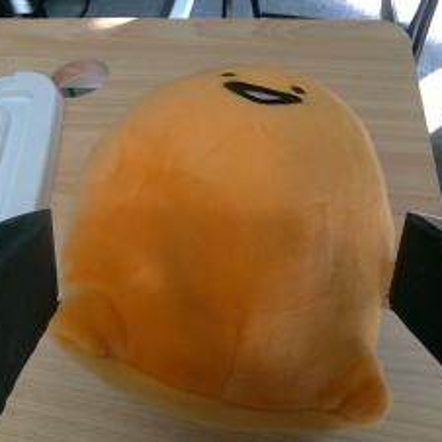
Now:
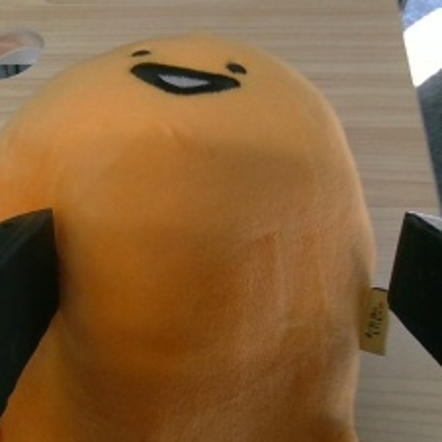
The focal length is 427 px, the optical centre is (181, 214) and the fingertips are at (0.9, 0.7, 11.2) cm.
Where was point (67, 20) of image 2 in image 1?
[128, 53]
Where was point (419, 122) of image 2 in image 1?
[430, 153]
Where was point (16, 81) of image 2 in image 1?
[85, 100]
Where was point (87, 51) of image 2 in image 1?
[145, 79]
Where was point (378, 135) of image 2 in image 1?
[394, 159]
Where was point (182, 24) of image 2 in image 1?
[228, 61]
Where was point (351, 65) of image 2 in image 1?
[372, 101]
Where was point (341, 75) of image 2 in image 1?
[363, 109]
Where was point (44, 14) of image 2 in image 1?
[109, 47]
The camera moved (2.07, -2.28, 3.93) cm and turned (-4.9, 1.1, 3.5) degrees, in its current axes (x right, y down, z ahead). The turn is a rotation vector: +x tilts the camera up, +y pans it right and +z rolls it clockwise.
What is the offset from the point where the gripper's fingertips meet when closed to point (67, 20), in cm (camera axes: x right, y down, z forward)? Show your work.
In image 1: (128, 53)
Lens distortion: small
With the camera's turn undone = (128, 53) rotated by (4.9, -1.1, -3.5) degrees = (106, 13)
Parallax in x = 106 - 67 = 39 px
Pixels from centre = 106 - 181 = -75 px
Depth = (focal length * move right - pixels from centre * move ahead) / parallax = (427 * 2.07 - (-75) * 3.93) / 39 = (883.89 - (-294.75)) / 39 = 1178.64 / 39 = 30.2 cm
Right of the camera = (x - centre x) * depth / focal length = (67 - 181) * 30.2 / 427 = -8.1 cm
Down from the camera = (y - centre y) * depth / focal length = (20 - 214) * 30.2 / 427 = -13.7 cm
Offset = (right, down, depth) - fingertips = (-8.1, -13.7, 30.2) - (0.9, 0.7, 11.2) = (-9.0, -14.4, 19.0) cm
Between the fingers? no
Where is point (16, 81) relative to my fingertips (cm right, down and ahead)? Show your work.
In image 1: (85, 100)
Lens distortion: small
With the camera's turn undone = (85, 100) rotated by (4.9, -1.1, -3.5) degrees = (66, 66)
Parallax in x = 66 - 16 = 50 px
Pixels from centre = 66 - 181 = -115 px
Depth = (focal length * move right - pixels from centre * move ahead) / parallax = (427 * 2.07 - (-115) * 3.93) / 50 = (883.89 - (-451.95)) / 50 = 1335.84 / 50 = 26.7 cm
Right of the camera = (x - centre x) * depth / focal length = (16 - 181) * 26.7 / 427 = -10.3 cm
Down from the camera = (y - centre y) * depth / focal length = (81 - 214) * 26.7 / 427 = -8.3 cm
Offset = (right, down, depth) - fingertips = (-10.3, -8.3, 26.7) - (0.9, 0.7, 11.2) = (-11.2, -9.0, 15.5) cm
Between the fingers? no
